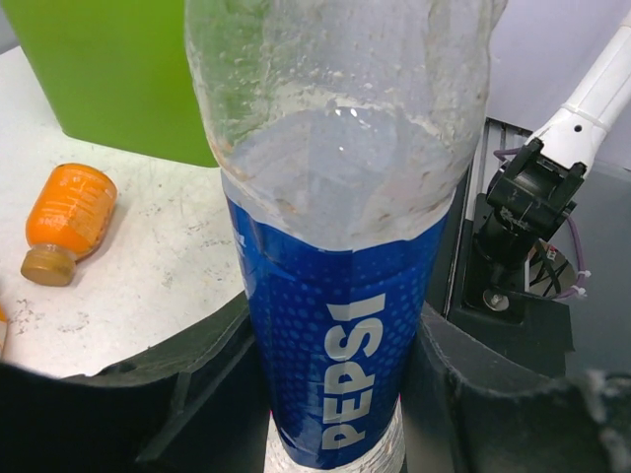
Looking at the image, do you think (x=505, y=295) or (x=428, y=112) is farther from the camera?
(x=505, y=295)

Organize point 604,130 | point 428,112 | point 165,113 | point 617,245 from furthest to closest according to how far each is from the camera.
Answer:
point 617,245, point 165,113, point 604,130, point 428,112

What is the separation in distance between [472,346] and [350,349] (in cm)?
2.6

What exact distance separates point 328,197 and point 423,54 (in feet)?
0.088

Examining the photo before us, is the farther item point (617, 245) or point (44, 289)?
point (617, 245)

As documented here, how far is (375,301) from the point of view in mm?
79

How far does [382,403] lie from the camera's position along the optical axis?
10.1 centimetres

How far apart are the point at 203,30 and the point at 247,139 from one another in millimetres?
17

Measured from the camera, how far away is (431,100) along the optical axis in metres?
0.068

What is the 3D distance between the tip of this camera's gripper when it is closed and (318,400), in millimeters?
58

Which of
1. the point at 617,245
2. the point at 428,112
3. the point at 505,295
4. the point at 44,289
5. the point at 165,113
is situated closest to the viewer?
the point at 428,112

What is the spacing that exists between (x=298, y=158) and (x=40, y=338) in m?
0.420

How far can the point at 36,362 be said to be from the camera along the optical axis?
382mm

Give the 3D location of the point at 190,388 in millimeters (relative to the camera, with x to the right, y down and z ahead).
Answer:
(-20, 24, 70)

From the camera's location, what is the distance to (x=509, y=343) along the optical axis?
0.432m

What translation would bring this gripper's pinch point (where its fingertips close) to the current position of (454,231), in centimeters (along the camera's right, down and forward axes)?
(17.3, -2.6, 39.1)

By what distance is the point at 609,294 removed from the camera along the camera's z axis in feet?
1.633

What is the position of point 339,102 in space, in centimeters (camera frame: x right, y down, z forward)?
(0.4, -2.1, 6.6)

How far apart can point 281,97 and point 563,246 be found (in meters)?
0.586

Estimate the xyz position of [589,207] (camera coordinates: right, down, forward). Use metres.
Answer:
(0.409, -0.044, 0.604)

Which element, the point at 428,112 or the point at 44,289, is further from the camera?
the point at 44,289

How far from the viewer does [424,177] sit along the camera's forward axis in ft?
0.234

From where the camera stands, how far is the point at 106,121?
1.778ft

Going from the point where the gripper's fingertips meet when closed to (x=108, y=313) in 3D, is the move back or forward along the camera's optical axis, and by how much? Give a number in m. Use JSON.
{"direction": "forward", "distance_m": 0.270}

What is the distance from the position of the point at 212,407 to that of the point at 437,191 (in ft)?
0.188

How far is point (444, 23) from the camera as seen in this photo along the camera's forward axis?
0.065 metres

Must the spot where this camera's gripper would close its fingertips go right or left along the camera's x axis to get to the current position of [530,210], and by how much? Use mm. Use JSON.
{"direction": "right", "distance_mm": 206}
